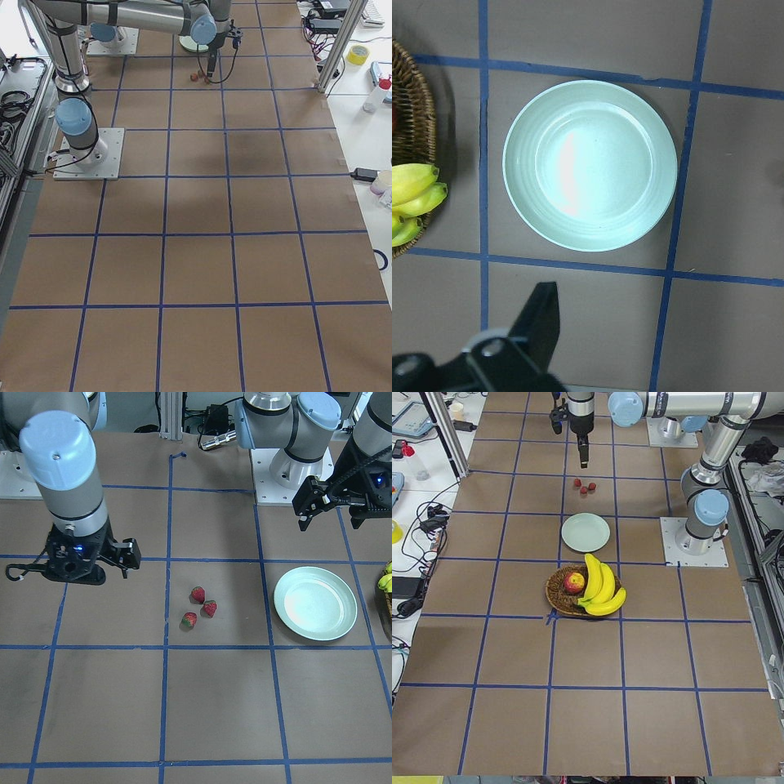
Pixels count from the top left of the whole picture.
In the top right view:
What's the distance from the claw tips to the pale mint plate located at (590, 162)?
Around 30.6 cm
